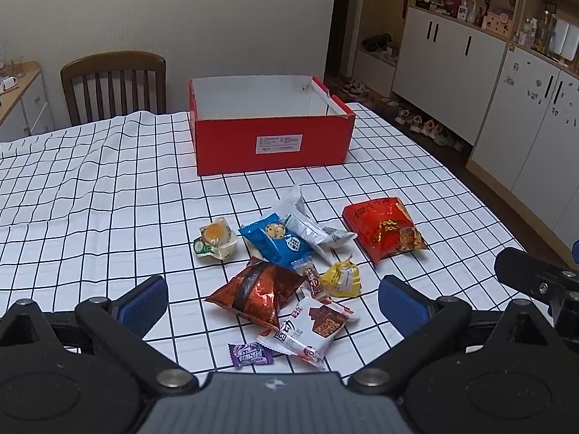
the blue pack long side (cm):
7.1
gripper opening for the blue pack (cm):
4.6
